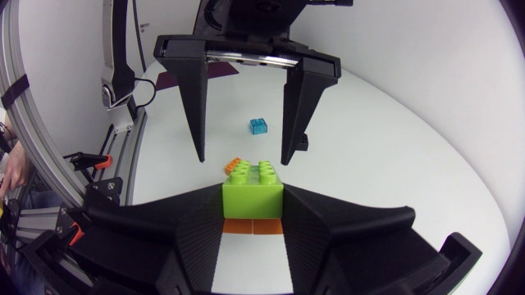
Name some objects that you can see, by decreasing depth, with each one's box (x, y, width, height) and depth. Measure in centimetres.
- dark red mat: [156, 62, 83, 29], 71.2 cm
- blue toy brick: [250, 118, 17, 17], 40.0 cm
- orange toy brick: [253, 219, 30, 15], 11.0 cm
- orange toy brick: [223, 219, 30, 15], 11.0 cm

